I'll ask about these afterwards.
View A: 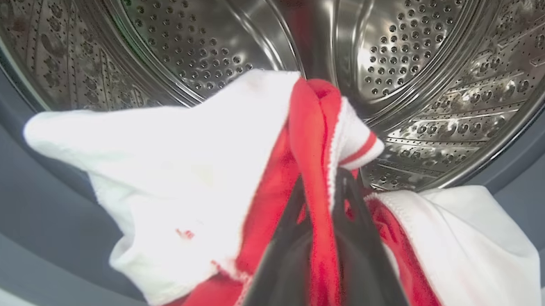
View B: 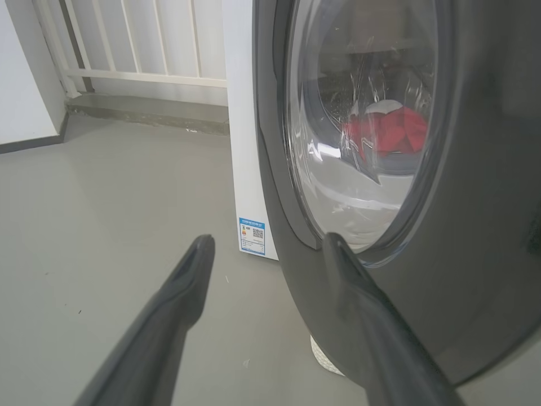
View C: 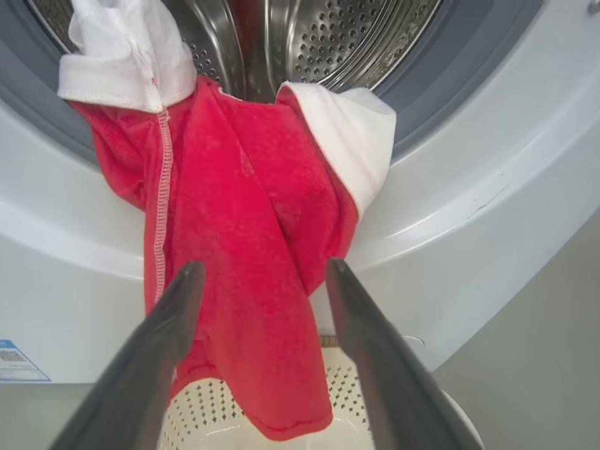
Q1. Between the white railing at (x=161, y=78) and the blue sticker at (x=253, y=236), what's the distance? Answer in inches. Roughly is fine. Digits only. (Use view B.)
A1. 40

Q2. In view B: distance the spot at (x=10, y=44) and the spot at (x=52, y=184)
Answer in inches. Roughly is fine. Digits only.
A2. 23

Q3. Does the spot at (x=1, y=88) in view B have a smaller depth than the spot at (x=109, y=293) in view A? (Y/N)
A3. N.

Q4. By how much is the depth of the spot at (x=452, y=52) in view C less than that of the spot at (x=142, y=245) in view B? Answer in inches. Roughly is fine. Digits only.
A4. 24

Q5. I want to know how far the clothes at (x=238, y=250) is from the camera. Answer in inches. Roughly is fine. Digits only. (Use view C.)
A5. 7

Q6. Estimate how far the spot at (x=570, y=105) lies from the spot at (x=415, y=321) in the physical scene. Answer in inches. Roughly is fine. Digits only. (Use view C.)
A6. 9

